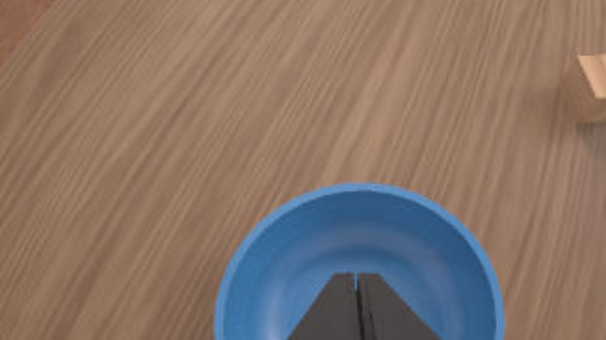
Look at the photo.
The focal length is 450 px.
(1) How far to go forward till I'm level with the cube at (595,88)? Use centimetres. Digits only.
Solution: 8.8
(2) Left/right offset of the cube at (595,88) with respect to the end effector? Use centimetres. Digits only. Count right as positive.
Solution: +11.6
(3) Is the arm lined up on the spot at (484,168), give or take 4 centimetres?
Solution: No
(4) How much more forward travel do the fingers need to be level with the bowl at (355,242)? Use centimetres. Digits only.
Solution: 5.7
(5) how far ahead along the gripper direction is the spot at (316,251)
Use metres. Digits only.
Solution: 0.055
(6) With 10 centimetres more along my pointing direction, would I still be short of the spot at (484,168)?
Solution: No
